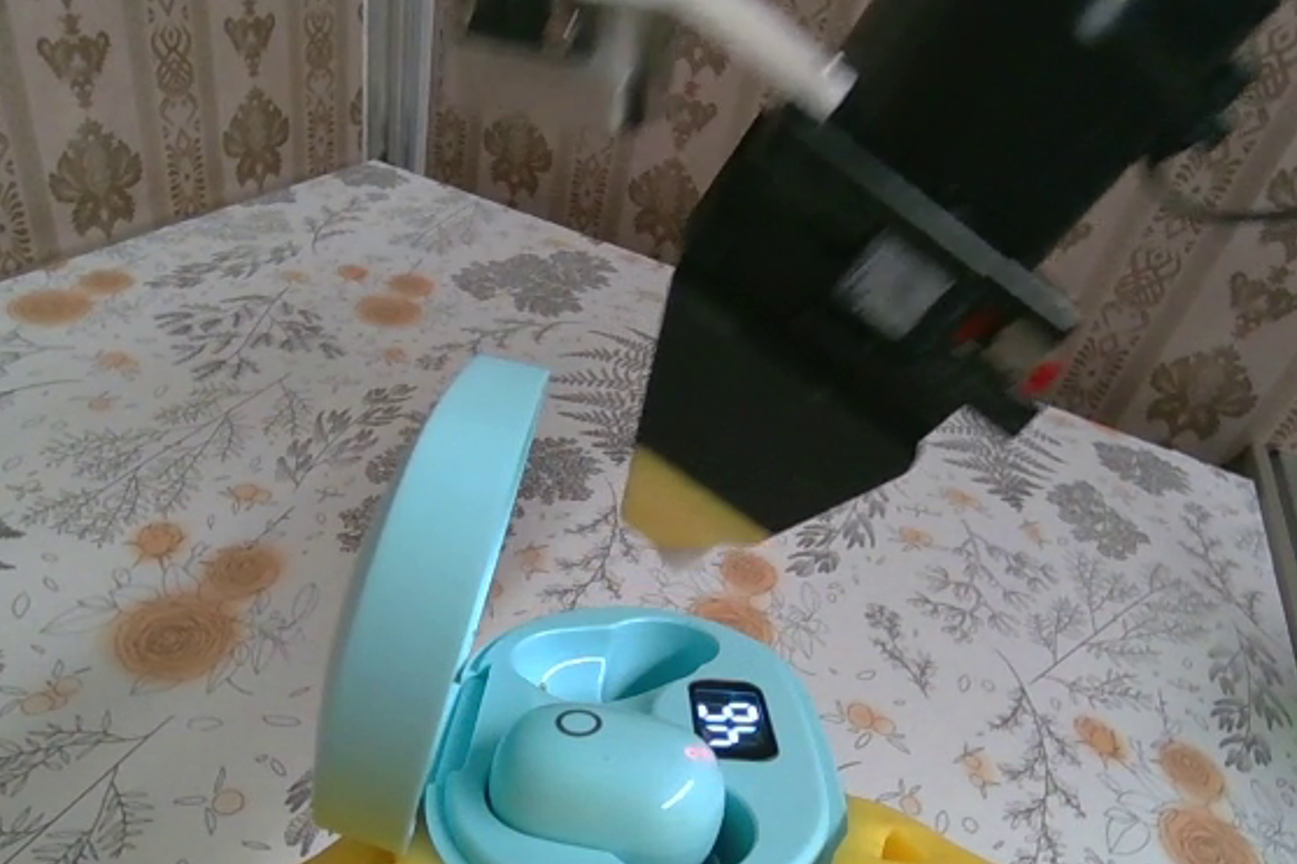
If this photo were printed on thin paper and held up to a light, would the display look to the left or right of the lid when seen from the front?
right
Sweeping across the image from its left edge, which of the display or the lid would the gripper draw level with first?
the lid
